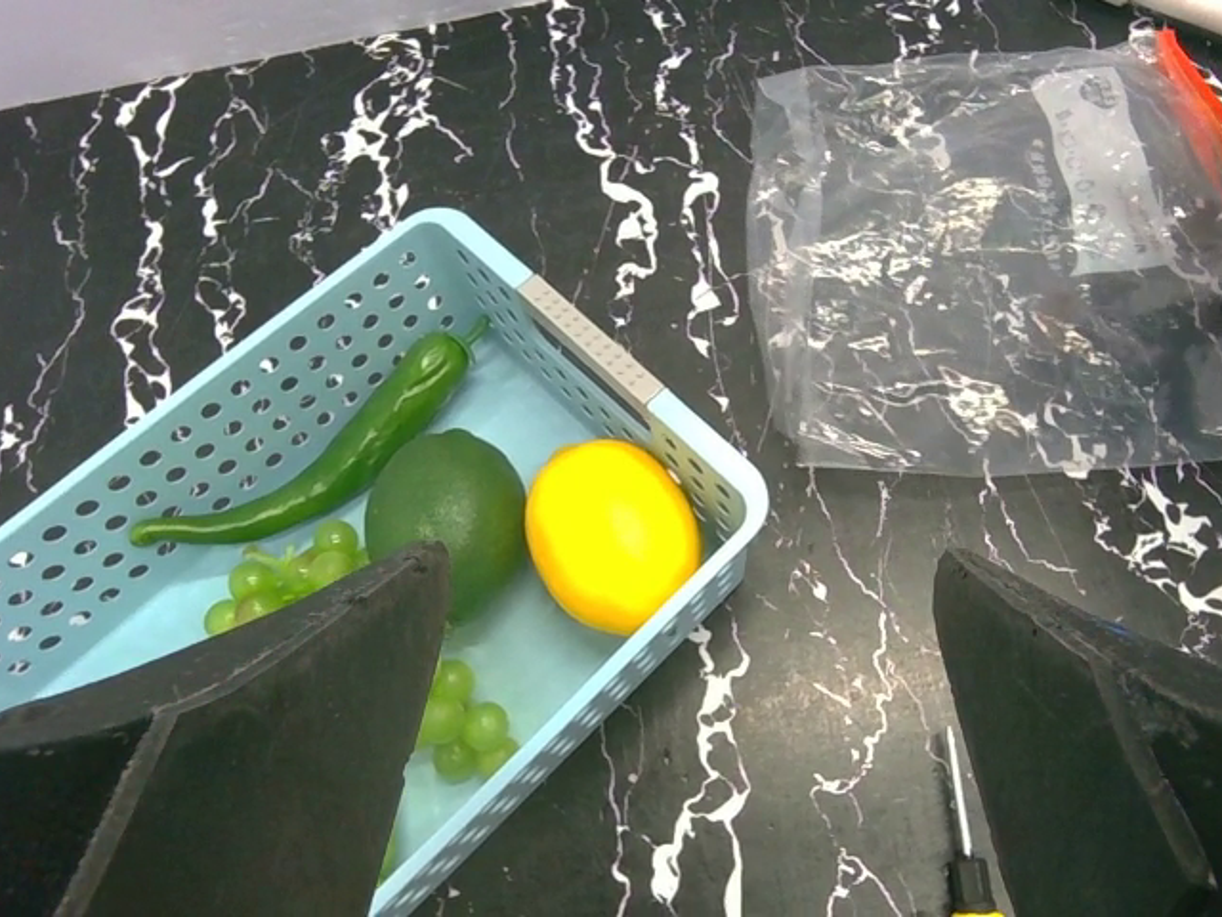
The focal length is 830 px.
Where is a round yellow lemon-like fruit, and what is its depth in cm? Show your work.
Location: (611, 530)
Edges: (550, 589), (666, 472)
Span in pixels = sqrt((666 - 550)^2 + (589 - 472)^2) = 165 px
Actual span: about 6.4 cm
Depth = focal length * actual span / span in pixels = 830 * 6.4 / 165 = 32.2 cm
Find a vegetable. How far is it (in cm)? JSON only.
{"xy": [392, 419], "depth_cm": 38.1}
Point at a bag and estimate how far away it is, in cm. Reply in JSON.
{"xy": [999, 195], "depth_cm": 44.6}
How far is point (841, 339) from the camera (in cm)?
41.6
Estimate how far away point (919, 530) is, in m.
0.373
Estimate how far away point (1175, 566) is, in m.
0.359
